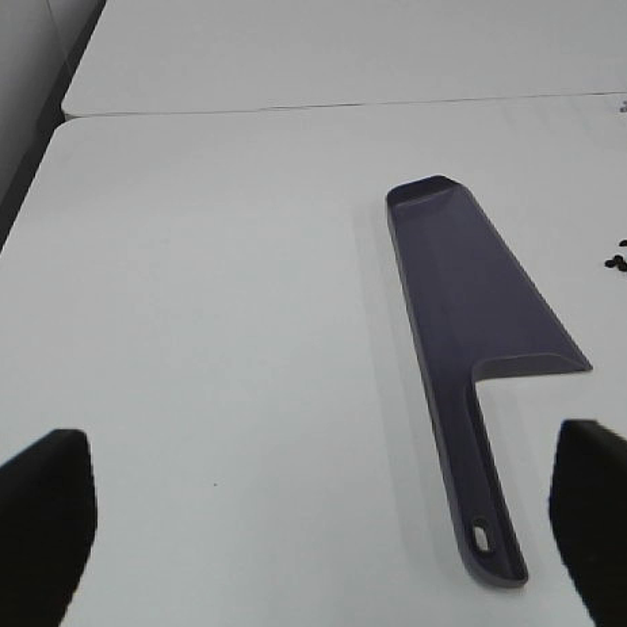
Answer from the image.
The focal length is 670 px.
1. Is the gripper going to be short of the purple-grey dustpan at (471,290) even after moving 79cm in the direction it points?
no
2. The purple-grey dustpan at (471,290), relative to the gripper: left side or right side?
right
